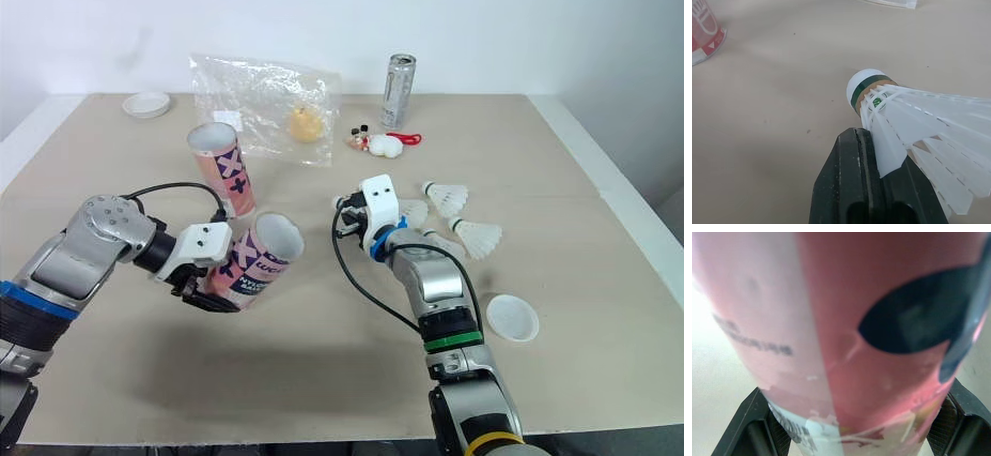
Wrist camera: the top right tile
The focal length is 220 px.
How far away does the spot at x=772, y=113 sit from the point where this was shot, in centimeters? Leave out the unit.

12.7

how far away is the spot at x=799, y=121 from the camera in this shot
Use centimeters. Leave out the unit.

12.0

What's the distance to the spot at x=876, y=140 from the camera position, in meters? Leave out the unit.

0.076

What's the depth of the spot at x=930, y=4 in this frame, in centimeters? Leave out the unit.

18.8

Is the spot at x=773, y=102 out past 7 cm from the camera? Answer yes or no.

yes

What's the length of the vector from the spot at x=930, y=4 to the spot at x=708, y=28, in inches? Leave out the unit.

7.2

